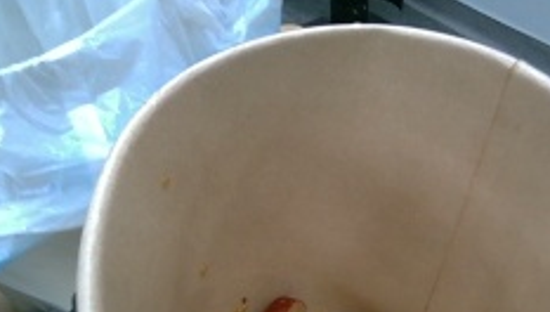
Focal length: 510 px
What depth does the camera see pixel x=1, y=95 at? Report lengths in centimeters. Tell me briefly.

The depth of pixel x=1, y=95 is 19.8 cm.

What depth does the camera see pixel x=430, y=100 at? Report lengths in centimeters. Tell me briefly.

The depth of pixel x=430, y=100 is 10.1 cm.

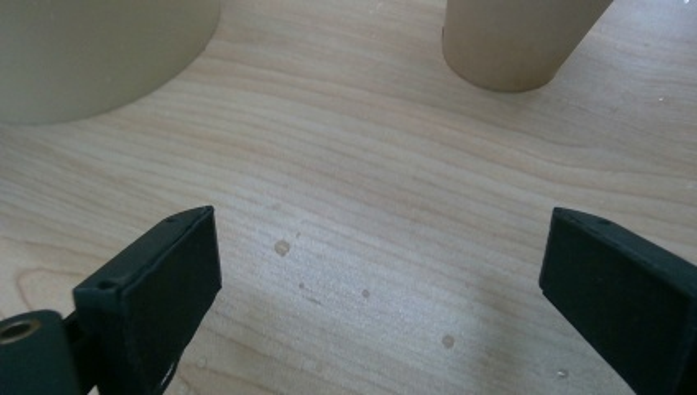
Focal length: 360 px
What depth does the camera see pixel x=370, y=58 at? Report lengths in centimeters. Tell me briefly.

The depth of pixel x=370, y=58 is 16.9 cm.

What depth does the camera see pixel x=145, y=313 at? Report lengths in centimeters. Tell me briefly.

The depth of pixel x=145, y=313 is 6.0 cm.

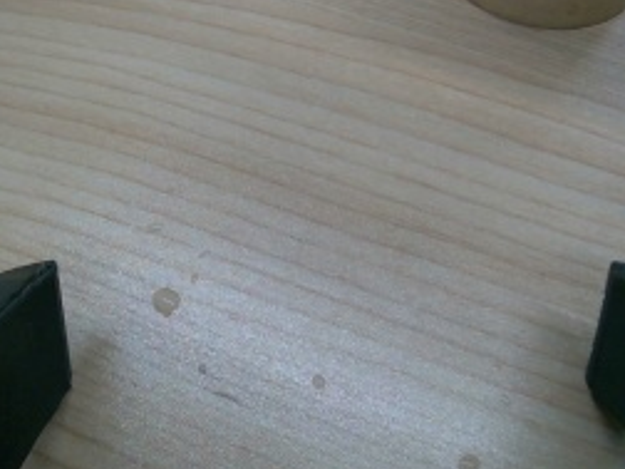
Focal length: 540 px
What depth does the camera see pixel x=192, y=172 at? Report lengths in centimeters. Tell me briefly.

The depth of pixel x=192, y=172 is 11.7 cm.

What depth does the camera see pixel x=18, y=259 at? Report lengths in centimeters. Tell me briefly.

The depth of pixel x=18, y=259 is 10.6 cm.

